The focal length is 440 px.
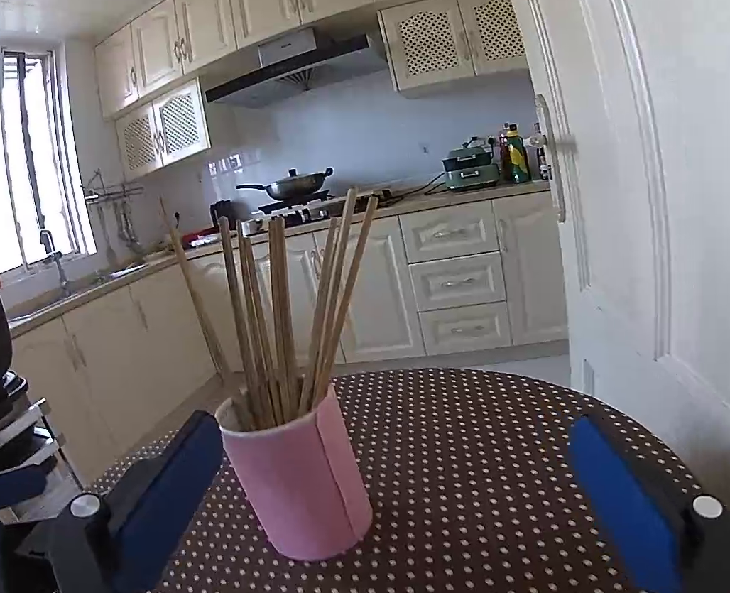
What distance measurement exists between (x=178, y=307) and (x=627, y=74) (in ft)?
7.06

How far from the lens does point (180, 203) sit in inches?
105.07

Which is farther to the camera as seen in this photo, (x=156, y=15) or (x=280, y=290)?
(x=156, y=15)

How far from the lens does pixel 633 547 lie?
0.07m

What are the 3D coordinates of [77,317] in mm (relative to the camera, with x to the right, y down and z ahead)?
(-1161, 86, 1501)

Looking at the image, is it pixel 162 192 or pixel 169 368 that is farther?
pixel 162 192

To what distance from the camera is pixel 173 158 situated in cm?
230.9

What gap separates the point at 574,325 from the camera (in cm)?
83.8

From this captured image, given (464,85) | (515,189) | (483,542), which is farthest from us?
(464,85)

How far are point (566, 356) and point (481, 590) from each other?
1.77 metres

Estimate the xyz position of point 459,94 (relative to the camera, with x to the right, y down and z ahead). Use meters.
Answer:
(0.460, -1.022, 2.020)

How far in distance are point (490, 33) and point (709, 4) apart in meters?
1.79

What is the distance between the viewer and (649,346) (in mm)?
463

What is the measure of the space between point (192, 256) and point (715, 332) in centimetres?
221.9

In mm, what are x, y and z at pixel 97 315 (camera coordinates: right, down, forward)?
(-1126, 80, 1605)

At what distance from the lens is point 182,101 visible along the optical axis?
85.75 inches

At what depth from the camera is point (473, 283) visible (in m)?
1.82

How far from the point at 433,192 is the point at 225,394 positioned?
5.022ft

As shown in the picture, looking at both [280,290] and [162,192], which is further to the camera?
[162,192]

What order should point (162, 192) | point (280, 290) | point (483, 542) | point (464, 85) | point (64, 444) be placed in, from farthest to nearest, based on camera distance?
point (162, 192), point (464, 85), point (64, 444), point (280, 290), point (483, 542)

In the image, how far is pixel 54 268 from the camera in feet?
6.17

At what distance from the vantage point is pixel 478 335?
6.201ft

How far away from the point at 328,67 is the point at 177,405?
1787mm
